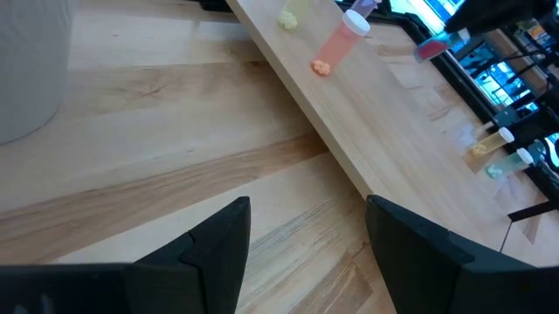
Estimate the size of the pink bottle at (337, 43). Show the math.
True size ≈ 6.5 cm
Edge pixels: (313, 69), (362, 17)
Size in the image = √((362 - 313)² + (69 - 17)²) = 71 px
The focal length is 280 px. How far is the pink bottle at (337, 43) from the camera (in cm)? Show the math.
Depth = focal length · true size / size in the image = 280 · 6.5 / 71 = 25.6 cm
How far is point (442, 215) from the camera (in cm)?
27.2
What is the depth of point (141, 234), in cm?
17.9
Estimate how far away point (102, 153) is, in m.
0.19
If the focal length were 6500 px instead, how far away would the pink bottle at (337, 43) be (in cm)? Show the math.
Depth = focal length · true size / size in the image = 6500 · 6.5 / 71 = 595.1 cm
